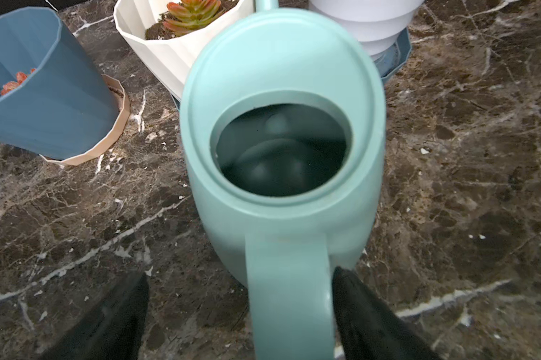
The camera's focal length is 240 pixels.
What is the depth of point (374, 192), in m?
0.09
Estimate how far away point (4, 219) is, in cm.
29.4
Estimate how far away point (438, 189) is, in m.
0.22
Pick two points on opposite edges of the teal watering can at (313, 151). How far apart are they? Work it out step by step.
Physical span ≈ 7.3 cm
Edge pixels: (184, 151), (384, 151)
Apparent span = 384 - 184 = 200 px
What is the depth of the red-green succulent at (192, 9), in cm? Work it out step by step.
Physical span ≈ 6.4 cm
Edge pixels: (162, 21), (219, 0)
Apparent span = sqrt((219 - 162)^2 + (21 - 0)^2) = 61 px
Distance = focal length * physical span / apparent span = 240 * 6.4 / 61 = 25.2 cm
